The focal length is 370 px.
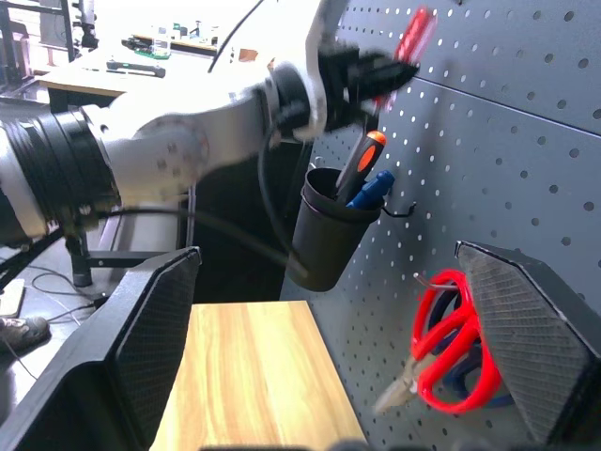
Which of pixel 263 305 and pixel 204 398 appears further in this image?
pixel 263 305

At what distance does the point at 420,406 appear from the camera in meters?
0.34

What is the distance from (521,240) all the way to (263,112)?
19.3 cm

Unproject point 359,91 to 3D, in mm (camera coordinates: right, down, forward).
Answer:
(45, -95, 263)

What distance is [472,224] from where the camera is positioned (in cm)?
28.8

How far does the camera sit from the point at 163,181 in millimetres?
239

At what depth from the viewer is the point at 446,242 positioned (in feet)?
1.03

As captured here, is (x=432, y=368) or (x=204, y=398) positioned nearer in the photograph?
(x=432, y=368)

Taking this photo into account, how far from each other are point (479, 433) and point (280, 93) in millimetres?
287

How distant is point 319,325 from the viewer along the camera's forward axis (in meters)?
0.57

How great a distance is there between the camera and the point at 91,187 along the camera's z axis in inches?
8.75

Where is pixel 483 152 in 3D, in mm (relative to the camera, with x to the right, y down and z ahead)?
(143, -55, 281)

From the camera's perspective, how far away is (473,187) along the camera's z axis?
0.947ft

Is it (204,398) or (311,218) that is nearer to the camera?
(311,218)

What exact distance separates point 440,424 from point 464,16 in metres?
0.34

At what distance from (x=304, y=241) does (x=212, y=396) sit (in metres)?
0.22

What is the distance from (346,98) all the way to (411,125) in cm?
12.7

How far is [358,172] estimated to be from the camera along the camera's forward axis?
34.7 centimetres

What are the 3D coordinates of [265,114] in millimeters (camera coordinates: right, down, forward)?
(-21, -75, 250)

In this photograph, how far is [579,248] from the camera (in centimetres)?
21.1

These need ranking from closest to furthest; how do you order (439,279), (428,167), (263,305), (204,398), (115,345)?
(115,345) < (439,279) < (428,167) < (204,398) < (263,305)

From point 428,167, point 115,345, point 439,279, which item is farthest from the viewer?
point 428,167

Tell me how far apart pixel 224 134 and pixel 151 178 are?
55 mm
